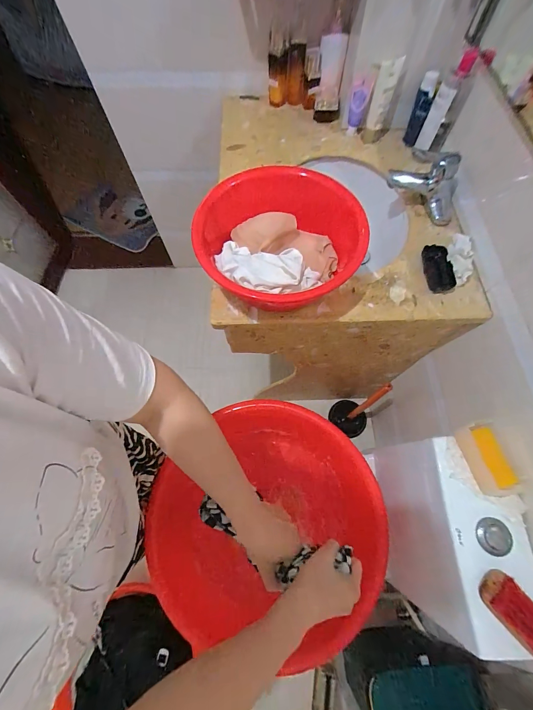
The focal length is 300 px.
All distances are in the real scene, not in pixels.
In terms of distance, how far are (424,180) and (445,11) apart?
1.086ft

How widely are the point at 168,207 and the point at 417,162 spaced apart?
40.02 inches

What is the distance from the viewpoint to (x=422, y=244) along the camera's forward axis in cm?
64.7

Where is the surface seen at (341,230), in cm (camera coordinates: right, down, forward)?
(15.9, -26.4, 62.9)

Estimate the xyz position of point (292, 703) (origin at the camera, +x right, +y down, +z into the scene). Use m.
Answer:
(0.093, 1.220, 1.037)

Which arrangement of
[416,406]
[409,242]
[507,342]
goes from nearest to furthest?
1. [409,242]
2. [507,342]
3. [416,406]

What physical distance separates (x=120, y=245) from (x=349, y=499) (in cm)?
179.2

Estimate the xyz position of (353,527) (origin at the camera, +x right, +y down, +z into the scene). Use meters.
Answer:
(0.205, 0.408, 0.699)

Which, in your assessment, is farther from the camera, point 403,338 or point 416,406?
point 416,406

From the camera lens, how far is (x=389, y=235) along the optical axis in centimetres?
78.5

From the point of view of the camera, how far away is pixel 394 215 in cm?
77.0

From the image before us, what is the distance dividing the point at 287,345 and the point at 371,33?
0.694 meters

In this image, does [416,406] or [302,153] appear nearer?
[302,153]

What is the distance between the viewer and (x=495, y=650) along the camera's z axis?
0.478 m

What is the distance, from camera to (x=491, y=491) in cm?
52.4

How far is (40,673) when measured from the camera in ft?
0.665

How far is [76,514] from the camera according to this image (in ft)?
0.787

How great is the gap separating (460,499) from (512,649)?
0.709ft

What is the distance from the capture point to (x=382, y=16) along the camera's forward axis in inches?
24.36

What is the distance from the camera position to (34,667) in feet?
0.658

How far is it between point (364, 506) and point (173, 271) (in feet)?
4.488

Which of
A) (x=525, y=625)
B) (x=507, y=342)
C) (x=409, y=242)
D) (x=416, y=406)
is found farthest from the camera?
(x=416, y=406)

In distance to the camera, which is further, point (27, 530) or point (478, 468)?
point (478, 468)
